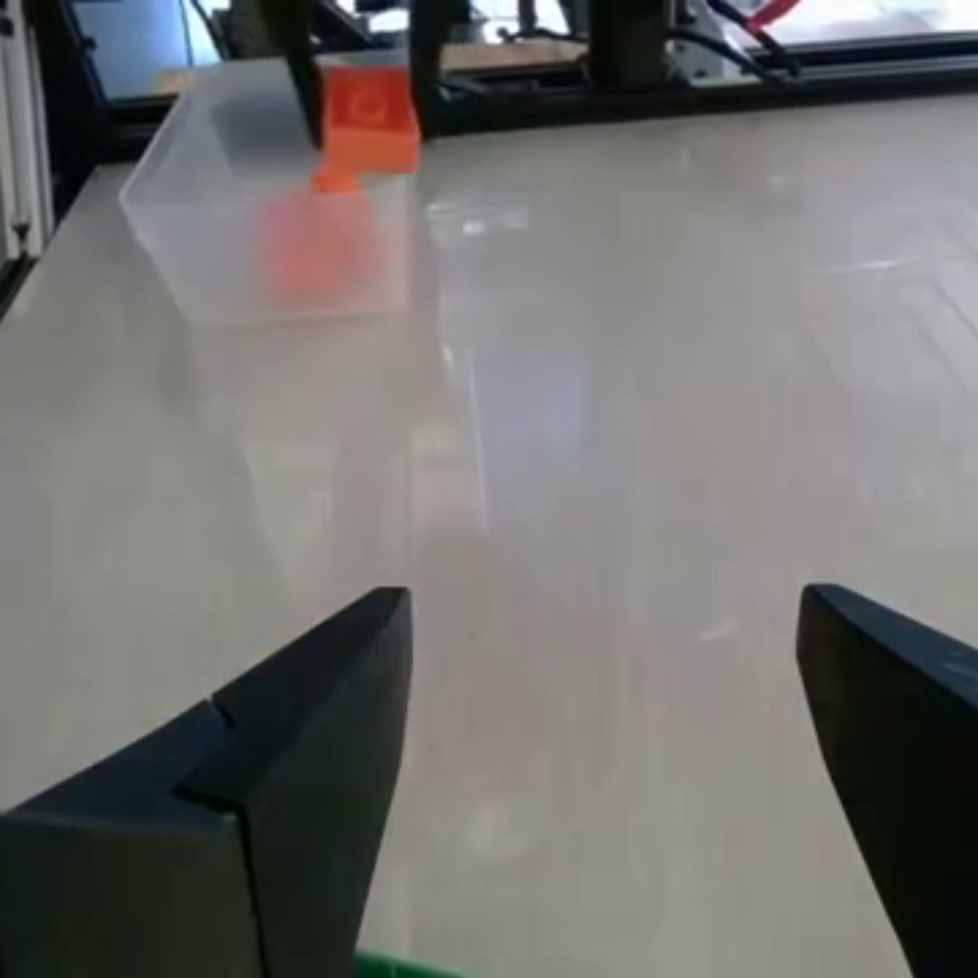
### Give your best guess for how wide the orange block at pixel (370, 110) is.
~30mm.

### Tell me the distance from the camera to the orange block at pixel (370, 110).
~294mm.

